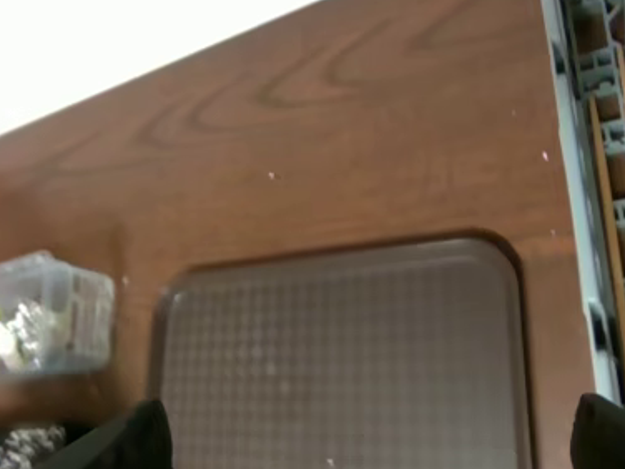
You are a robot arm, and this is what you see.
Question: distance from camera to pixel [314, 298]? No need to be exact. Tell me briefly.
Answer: Estimated at 53cm.

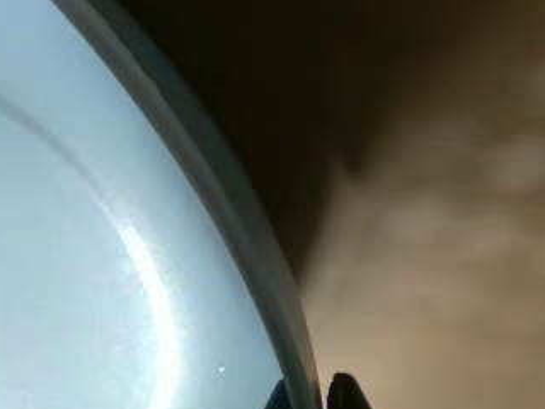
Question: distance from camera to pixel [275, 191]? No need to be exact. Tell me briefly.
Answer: Estimated at 12cm.

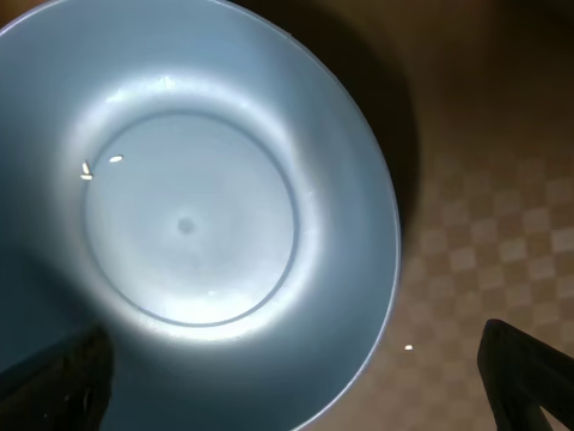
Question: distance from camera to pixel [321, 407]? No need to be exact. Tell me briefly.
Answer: Estimated at 17cm.

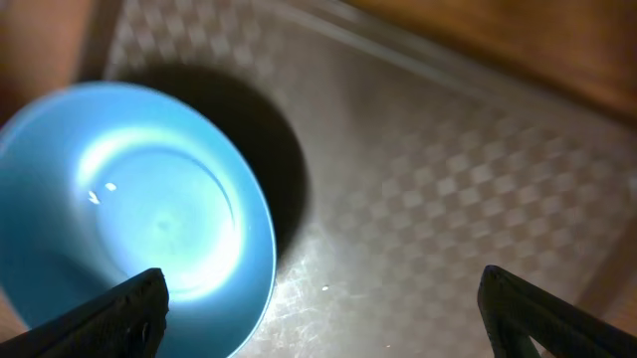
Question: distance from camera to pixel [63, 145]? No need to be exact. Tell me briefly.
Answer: Estimated at 22cm.

